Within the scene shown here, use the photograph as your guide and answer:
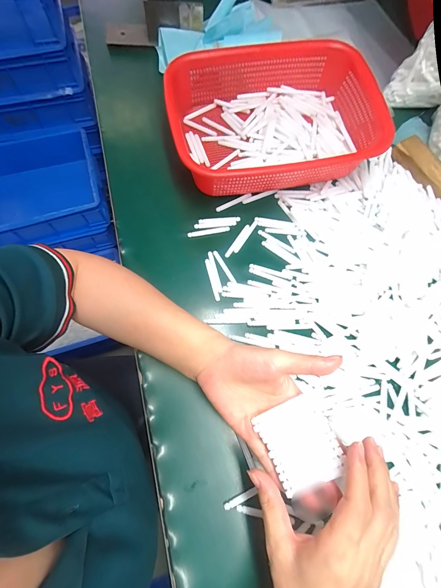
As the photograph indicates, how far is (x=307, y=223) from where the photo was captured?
0.396m

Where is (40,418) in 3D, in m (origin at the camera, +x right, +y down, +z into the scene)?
(-0.127, 0.089, 0.197)

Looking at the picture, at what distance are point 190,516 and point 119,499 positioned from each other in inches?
3.56

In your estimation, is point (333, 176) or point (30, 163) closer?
point (333, 176)

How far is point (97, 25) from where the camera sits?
0.479 metres

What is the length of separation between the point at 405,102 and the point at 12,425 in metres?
0.670

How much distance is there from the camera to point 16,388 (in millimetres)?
187

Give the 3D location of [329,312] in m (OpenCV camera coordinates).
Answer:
(0.139, 0.023, 0.352)

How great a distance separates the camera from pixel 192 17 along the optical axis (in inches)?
17.79

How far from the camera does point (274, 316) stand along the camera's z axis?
13.74 inches

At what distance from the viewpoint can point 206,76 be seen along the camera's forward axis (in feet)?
1.321

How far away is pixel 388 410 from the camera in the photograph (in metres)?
0.318

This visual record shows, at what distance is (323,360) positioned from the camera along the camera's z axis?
23.4 centimetres

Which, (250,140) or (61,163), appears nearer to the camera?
(250,140)

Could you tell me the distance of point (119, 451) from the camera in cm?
24.9

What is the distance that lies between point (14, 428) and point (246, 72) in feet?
1.663

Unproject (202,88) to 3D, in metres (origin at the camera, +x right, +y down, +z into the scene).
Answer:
(-0.027, -0.309, 0.418)

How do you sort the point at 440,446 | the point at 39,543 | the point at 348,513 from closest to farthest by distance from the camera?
the point at 39,543
the point at 348,513
the point at 440,446

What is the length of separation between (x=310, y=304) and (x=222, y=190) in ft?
0.647

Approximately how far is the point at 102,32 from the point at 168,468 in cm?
68.5

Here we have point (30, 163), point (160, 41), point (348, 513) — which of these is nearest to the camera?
point (348, 513)

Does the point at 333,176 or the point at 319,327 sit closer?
the point at 319,327

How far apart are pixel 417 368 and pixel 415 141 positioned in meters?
0.350
